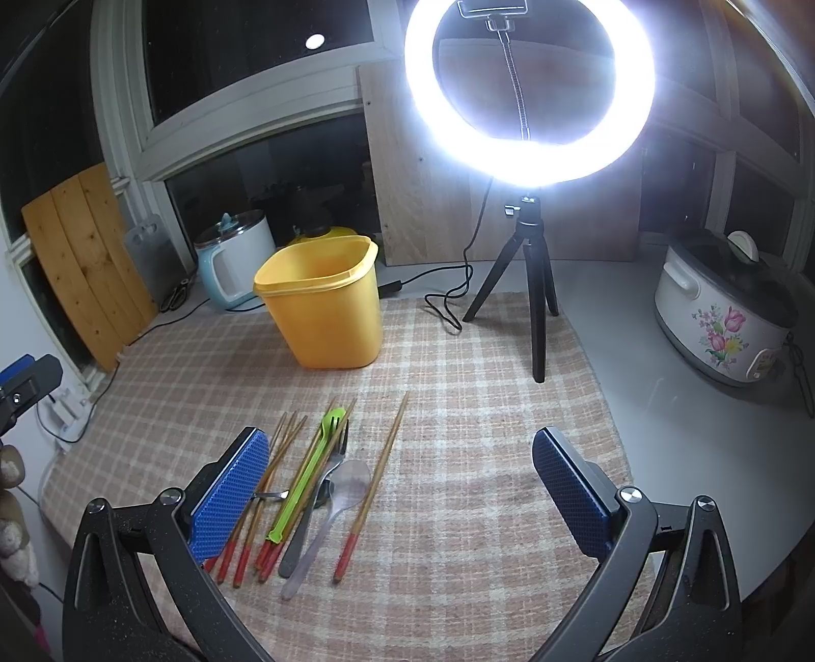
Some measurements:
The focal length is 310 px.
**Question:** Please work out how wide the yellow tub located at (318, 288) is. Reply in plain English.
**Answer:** The estimated width of the yellow tub located at (318, 288) is 13.2 centimetres.

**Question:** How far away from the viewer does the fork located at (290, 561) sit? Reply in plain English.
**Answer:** The fork located at (290, 561) lies at roughly 21.8 centimetres from the camera.

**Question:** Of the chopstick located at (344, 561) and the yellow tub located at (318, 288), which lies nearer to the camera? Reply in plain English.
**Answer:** Measured from the camera, the closer of the chopstick located at (344, 561) and the yellow tub located at (318, 288) is the chopstick.

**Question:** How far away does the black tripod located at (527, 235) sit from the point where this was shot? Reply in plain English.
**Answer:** The z-distance from the camera to the black tripod located at (527, 235) is 30.5 centimetres.

